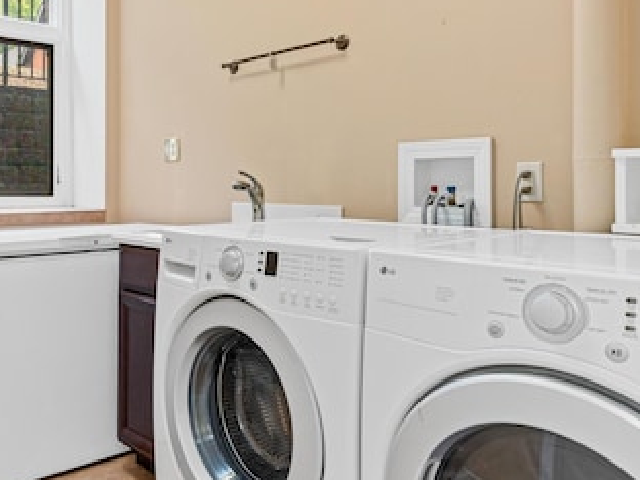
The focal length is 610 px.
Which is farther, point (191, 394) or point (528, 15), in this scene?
point (528, 15)

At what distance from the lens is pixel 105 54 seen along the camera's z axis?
300cm

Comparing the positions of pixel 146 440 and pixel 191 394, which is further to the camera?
pixel 146 440

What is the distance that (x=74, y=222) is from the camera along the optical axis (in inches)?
116

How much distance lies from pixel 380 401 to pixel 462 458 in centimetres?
14

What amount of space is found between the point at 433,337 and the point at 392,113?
1136mm

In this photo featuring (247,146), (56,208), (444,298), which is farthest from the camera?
(56,208)

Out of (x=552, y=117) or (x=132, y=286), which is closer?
(x=552, y=117)

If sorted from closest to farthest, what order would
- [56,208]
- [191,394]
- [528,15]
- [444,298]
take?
[444,298]
[191,394]
[528,15]
[56,208]

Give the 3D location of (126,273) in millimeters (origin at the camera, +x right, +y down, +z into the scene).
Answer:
(-685, 122, 2074)

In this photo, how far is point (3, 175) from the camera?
290 cm

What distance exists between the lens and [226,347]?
1.46 m

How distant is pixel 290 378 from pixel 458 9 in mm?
1225

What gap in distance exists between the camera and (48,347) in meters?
1.94

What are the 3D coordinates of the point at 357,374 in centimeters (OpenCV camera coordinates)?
(6, 23, 113)

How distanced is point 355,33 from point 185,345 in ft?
4.01

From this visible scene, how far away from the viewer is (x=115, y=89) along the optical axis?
306 centimetres

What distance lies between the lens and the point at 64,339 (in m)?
1.98

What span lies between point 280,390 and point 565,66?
1.10 meters

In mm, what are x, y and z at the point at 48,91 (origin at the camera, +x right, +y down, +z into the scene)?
(-1498, -820, 3089)

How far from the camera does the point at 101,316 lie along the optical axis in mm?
2078

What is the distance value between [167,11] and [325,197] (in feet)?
4.35

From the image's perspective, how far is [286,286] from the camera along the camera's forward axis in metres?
1.23
